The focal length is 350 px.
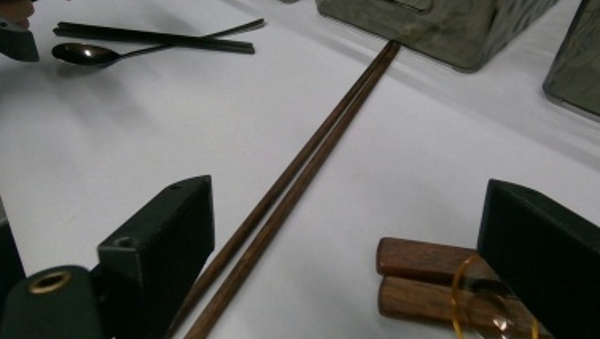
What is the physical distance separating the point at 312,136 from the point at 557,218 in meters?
0.148

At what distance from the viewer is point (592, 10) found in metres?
0.149

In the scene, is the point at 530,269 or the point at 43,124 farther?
the point at 43,124

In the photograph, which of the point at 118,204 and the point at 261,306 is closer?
the point at 261,306

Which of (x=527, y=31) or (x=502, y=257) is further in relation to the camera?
(x=527, y=31)

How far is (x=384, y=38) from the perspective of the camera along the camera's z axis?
0.253 metres

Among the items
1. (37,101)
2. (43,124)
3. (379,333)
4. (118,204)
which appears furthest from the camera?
(37,101)

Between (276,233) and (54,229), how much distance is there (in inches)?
5.41

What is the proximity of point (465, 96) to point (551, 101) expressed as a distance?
0.045 metres

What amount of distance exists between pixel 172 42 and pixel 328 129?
18.6 cm

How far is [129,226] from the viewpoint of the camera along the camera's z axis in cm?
7.0

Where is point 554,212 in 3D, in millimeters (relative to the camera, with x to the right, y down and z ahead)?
(56, 9, 74)

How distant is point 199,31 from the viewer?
0.318 m

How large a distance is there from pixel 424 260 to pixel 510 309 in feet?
0.112

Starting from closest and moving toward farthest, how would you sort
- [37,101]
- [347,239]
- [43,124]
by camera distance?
[347,239] < [43,124] < [37,101]

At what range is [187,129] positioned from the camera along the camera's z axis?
0.239m

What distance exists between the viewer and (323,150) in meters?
0.197

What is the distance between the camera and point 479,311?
0.126 meters

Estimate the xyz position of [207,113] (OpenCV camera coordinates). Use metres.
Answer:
(-0.065, -0.039, 0.245)

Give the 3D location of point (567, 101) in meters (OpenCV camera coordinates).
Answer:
(0.145, -0.037, 0.181)

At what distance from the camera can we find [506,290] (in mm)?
128

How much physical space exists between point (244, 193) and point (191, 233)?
0.114m

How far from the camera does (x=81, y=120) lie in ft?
0.893
